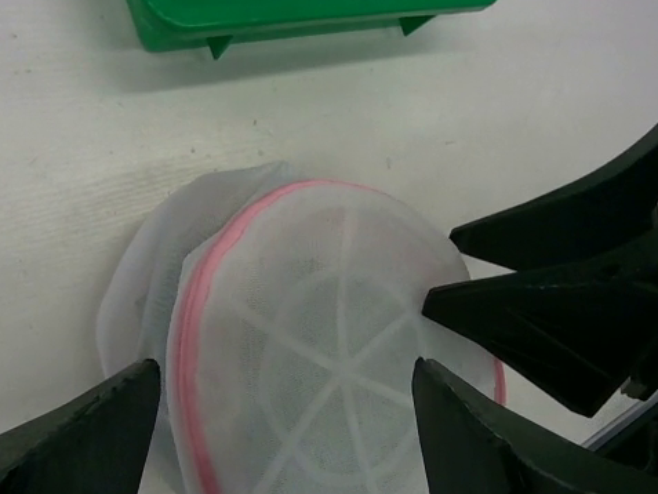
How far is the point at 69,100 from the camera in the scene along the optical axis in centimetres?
27.7

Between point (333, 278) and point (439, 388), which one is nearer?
point (439, 388)

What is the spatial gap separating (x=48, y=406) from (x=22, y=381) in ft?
0.056

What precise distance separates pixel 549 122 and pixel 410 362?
0.331 m

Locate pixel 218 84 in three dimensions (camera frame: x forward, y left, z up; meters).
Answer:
(0.321, 0.065, 0.095)

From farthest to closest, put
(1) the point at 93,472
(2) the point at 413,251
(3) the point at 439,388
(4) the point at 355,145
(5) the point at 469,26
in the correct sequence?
1. (5) the point at 469,26
2. (4) the point at 355,145
3. (2) the point at 413,251
4. (3) the point at 439,388
5. (1) the point at 93,472

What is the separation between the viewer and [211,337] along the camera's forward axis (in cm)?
18.1

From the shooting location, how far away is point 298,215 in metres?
0.208

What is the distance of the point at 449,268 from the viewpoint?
25.5 centimetres

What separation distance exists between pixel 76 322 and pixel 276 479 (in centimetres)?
13.9

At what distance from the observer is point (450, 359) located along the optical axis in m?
0.249

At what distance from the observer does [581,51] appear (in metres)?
0.519

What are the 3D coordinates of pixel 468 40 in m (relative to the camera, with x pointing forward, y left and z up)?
(0.437, -0.111, 0.164)

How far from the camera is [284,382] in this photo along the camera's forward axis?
20.3cm

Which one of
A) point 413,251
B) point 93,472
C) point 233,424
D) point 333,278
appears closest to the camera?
point 93,472

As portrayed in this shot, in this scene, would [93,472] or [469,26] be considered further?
[469,26]

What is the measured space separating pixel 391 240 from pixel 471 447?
0.147m

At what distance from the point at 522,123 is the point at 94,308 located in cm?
36.6

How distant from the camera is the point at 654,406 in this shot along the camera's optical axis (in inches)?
20.19

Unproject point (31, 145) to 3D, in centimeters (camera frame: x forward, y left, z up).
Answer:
(26.5, 14.7, 5.0)

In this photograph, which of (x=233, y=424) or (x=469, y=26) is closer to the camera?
(x=233, y=424)

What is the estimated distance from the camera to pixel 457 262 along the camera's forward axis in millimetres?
258

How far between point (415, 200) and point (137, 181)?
193 millimetres
